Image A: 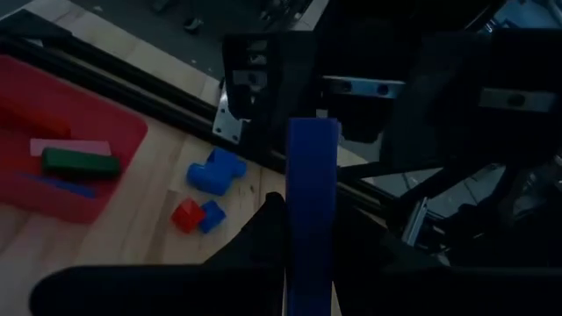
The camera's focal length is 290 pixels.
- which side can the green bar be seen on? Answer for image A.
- Left
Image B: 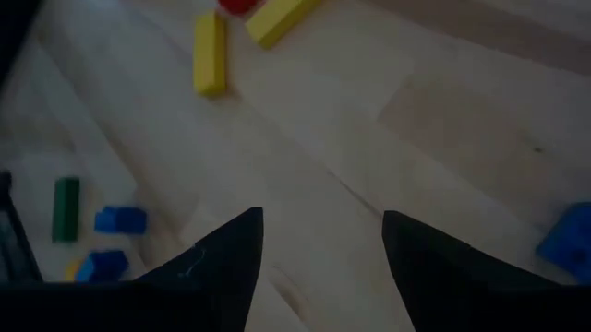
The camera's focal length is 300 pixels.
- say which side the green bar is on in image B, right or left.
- Left
